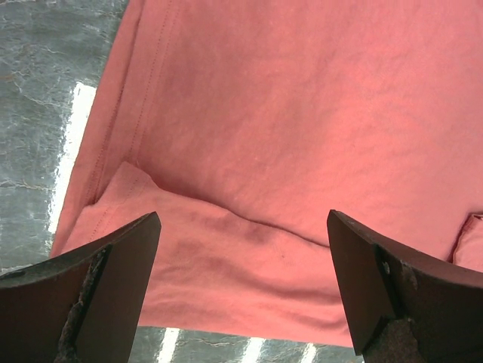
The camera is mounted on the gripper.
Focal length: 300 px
**From where this photo was taken, how far away is the cloth near column 247, row 117?**
Approximately 22.8 centimeters

**Sideways, where's the cloth near column 247, row 117 compared to the fingertips?**
Right by 0.3 centimeters

